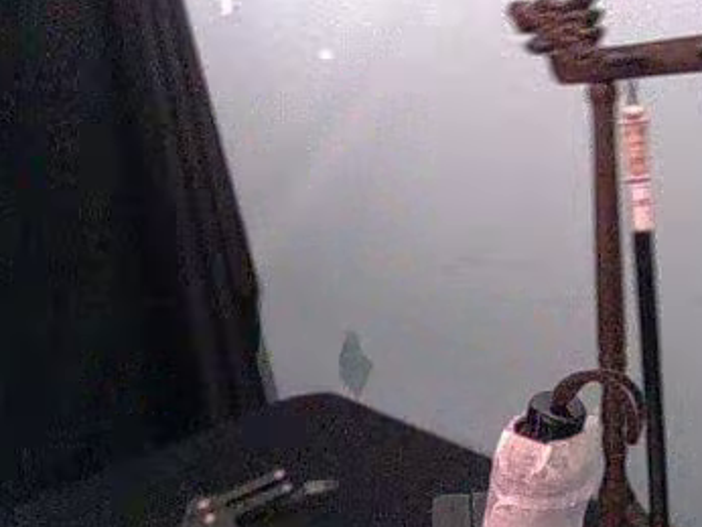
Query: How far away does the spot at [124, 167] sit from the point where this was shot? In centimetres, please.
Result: 96.6
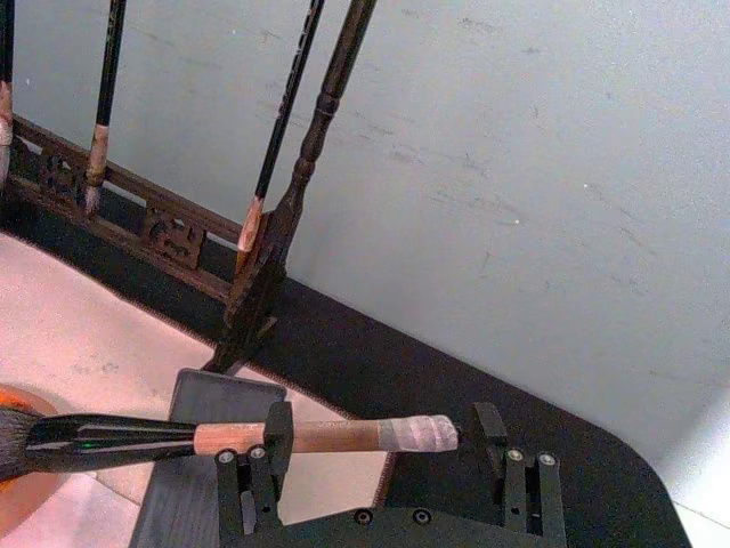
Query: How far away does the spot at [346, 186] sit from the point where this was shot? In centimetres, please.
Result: 44.4
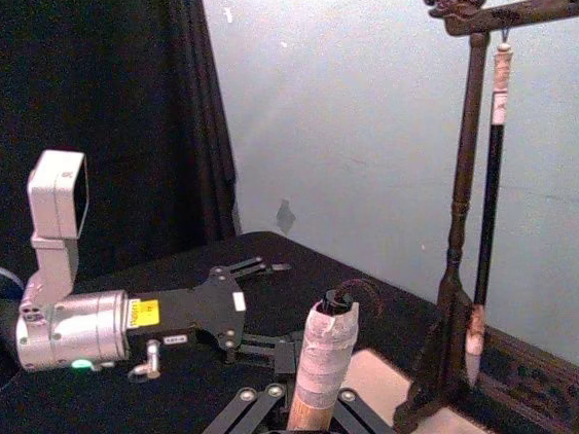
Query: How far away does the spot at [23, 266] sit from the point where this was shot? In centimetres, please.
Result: 74.8
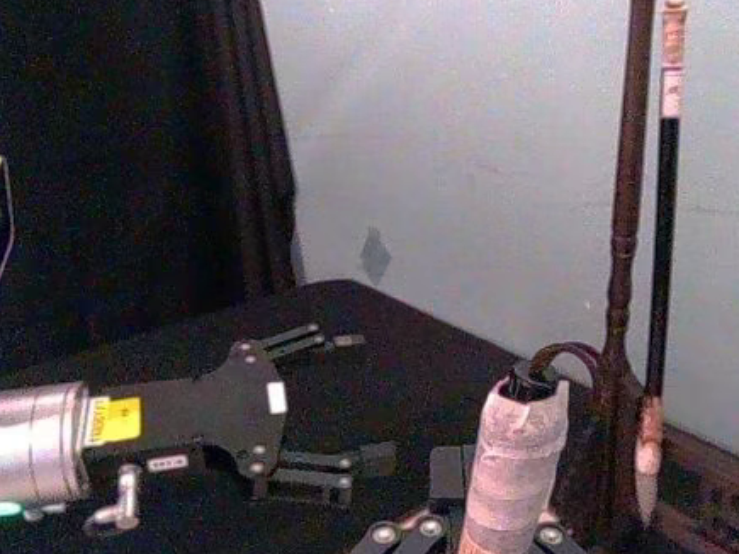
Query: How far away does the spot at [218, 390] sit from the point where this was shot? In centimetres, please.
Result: 36.3
